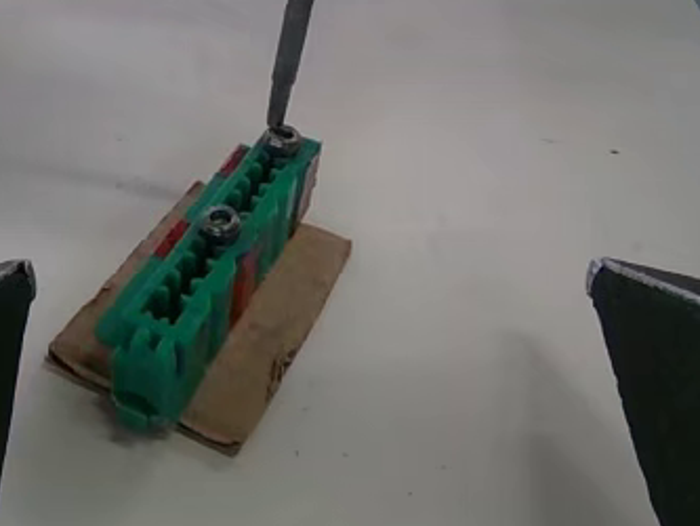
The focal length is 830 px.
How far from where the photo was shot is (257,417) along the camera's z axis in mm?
105

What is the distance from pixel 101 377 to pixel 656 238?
0.300 ft

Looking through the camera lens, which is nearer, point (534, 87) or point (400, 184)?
point (400, 184)

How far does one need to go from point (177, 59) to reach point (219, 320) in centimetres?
7.5

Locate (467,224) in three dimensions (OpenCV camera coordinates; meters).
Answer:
(0.019, -0.006, 0.138)

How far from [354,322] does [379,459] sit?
2.2 cm

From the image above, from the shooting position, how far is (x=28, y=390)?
102 mm

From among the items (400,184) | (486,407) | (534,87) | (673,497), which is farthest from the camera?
(534,87)

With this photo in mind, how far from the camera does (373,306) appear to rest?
122mm

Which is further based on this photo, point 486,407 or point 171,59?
point 171,59

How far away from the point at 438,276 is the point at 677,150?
0.06 metres

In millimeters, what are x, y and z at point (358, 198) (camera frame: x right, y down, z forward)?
(1, -11, 139)

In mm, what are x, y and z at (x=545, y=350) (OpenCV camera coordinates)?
(27, 12, 120)

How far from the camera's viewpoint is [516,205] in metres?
0.14

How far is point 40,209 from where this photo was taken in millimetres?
126

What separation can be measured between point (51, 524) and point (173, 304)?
0.097 ft

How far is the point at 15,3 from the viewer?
0.554 feet

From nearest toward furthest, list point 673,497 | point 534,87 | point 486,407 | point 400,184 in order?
point 673,497 < point 486,407 < point 400,184 < point 534,87

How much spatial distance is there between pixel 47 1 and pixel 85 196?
66 mm

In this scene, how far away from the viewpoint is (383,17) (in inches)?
7.23

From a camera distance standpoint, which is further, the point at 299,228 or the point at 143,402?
the point at 299,228

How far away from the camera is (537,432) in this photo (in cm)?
11.0

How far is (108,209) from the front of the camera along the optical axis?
128 mm
